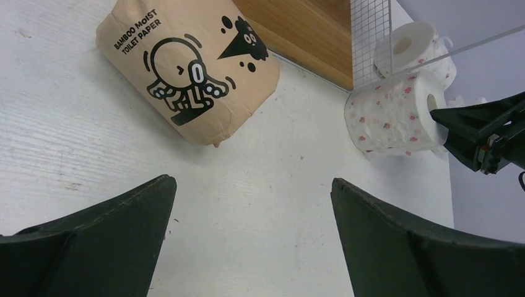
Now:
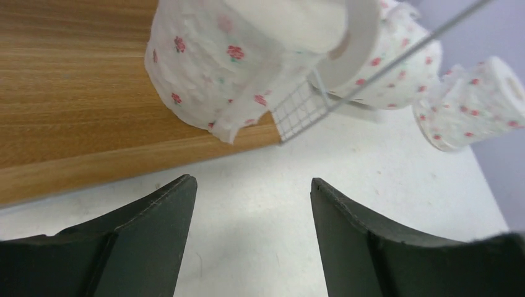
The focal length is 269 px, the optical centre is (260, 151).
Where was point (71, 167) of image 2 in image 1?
[283, 37]
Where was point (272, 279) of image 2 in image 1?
[333, 142]
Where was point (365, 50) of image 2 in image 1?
[417, 53]
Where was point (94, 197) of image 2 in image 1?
[281, 57]
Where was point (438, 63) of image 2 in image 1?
[451, 80]
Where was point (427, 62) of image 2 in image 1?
[446, 76]
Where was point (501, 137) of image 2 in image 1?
hidden
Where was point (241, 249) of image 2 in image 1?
[325, 120]
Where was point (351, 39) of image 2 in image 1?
[411, 45]
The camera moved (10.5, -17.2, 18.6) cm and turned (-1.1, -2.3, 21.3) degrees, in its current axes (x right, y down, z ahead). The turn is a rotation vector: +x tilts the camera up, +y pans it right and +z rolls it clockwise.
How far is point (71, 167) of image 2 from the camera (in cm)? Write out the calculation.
Same point in image 1: (283, 37)
Lens distortion: small
Corrected for the turn = (283, 37) rotated by (1.1, 2.3, -21.3) degrees = (249, 28)
Disparity in x = 249 − 71 = 178 px
Pixels from centre = 249 − 260 = -11 px
Depth = (focal length × move right − pixels from centre × move ahead) / disparity = (269 × 10.5 − (-11) × 18.6) / 178 = (2824.5 − (-204.6)) / 178 = 3029.1 / 178 = 17.0 cm
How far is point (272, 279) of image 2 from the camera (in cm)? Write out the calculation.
Same point in image 1: (333, 142)
Lens distortion: small
Corrected for the turn = (333, 142) rotated by (1.1, 2.3, -21.3) degrees = (335, 109)
Disparity in y = 109 − 279 = -170 px
Pixels from centre = 109 − 151 = -42 px
Depth = (focal length × move down − pixels from centre × move ahead) / disparity = (269 × (-17.2) − (-42) × 18.6) / (-170) = (-4626.8 − (-781.2)) / (-170) = -3845.6 / (-170) = 22.6 cm
